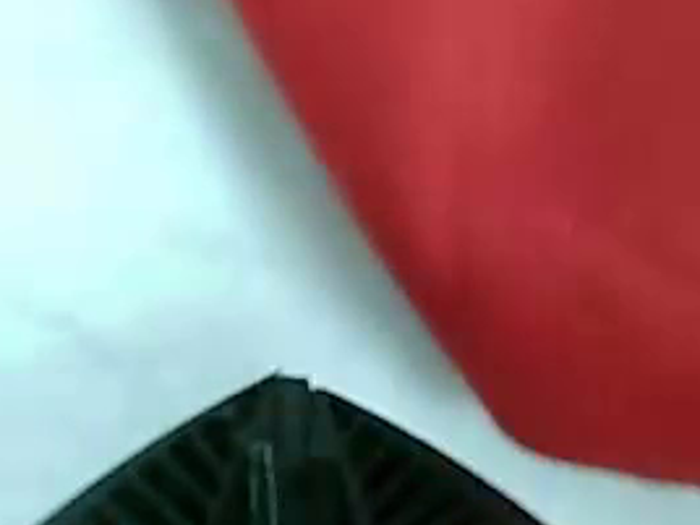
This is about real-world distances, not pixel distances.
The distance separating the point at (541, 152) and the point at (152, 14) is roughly 4.5 centimeters.
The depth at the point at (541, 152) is 12.7 centimeters.
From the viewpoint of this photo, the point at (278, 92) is 12.8 centimeters away.
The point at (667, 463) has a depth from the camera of 13.3 centimeters.
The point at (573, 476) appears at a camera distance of 13.6 centimeters.
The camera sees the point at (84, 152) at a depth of 13.1 centimeters.
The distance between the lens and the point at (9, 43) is 12.8 centimeters.
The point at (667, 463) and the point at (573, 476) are 1.1 centimeters apart.
